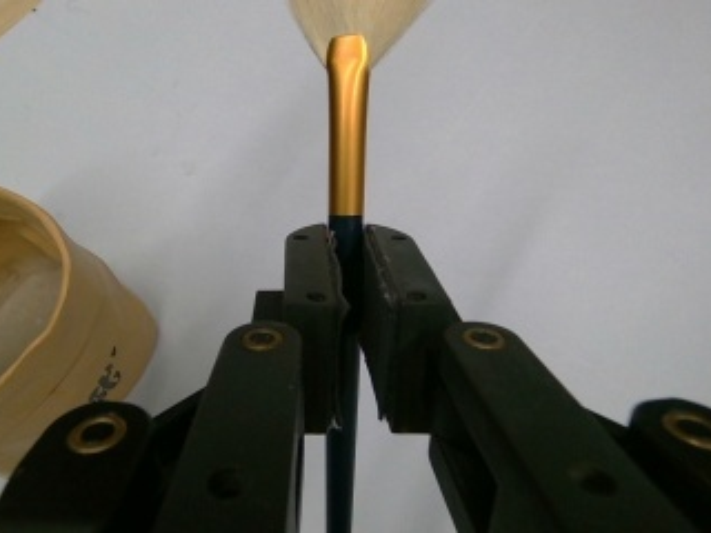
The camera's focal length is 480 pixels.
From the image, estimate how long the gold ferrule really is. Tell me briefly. Estimated 3.4 centimeters.
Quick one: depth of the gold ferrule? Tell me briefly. Somewhere near 9.3 centimeters.
